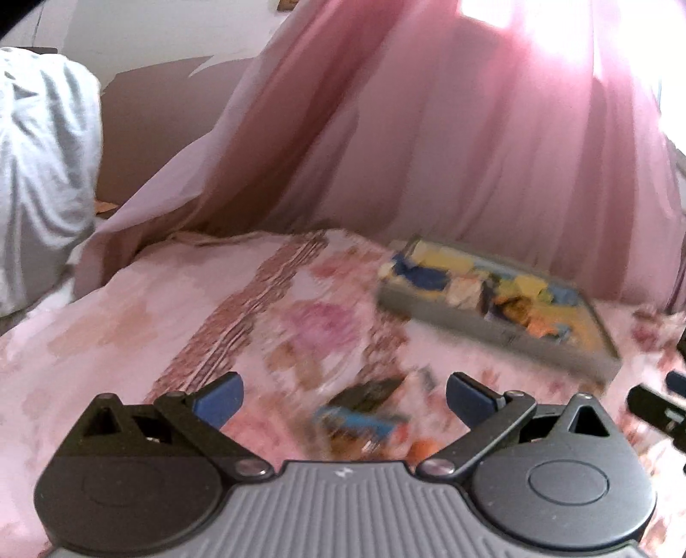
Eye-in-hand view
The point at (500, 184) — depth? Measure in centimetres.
56.1 centimetres.

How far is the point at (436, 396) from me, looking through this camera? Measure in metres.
That's 0.289 metres.

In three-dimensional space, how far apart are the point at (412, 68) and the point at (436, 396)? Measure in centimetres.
Roughly 49.9 centimetres.

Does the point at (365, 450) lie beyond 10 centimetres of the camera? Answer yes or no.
yes

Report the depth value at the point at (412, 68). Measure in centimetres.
42.3 centimetres or so.

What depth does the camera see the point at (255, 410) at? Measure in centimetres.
Estimated at 25.1 centimetres.

